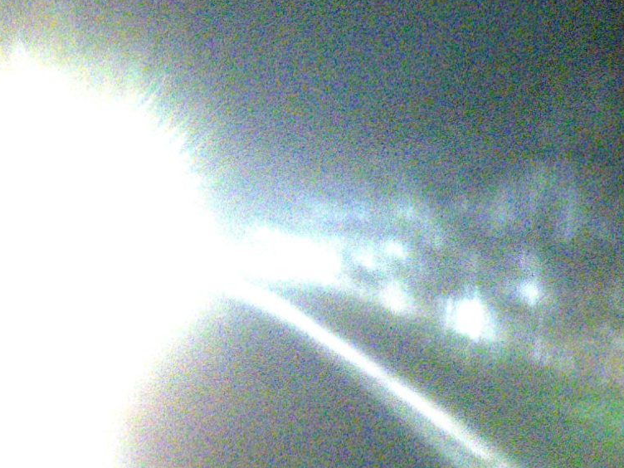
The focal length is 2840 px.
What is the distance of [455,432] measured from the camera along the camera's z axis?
20.1 metres

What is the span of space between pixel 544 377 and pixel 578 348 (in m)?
1.11

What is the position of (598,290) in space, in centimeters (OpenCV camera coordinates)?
(235, 46, 2343)

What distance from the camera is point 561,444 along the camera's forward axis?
17.7m

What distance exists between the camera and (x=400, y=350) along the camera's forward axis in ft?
99.9

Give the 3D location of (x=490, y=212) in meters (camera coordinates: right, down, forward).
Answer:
(2.07, -0.25, 33.03)

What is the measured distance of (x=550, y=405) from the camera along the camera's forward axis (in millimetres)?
20703

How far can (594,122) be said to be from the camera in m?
25.7

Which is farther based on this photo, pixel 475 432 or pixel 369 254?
pixel 369 254

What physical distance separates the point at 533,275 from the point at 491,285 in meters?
3.96

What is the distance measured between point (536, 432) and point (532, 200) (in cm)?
1061

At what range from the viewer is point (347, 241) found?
175 feet

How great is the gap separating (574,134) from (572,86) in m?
1.44

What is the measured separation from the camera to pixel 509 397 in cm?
2166

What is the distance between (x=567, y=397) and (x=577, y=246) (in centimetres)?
450

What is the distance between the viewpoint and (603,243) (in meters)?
23.6

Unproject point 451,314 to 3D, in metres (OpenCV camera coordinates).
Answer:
(1.73, 0.99, 35.36)

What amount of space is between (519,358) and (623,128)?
3817 mm

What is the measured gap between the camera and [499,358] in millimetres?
26465
